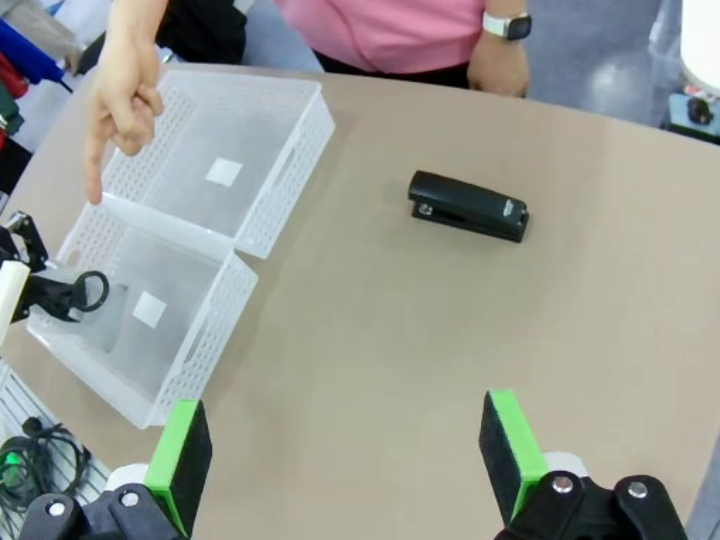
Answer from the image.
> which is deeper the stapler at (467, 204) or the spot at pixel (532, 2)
The spot at pixel (532, 2).
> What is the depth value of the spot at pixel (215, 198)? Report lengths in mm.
653 millimetres.
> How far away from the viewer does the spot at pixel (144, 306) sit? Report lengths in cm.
62.7 centimetres.
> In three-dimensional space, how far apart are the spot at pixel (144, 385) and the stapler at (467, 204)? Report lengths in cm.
43.1 centimetres.
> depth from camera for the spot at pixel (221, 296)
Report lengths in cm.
52.2 centimetres.
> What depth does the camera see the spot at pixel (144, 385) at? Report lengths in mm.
583 millimetres.
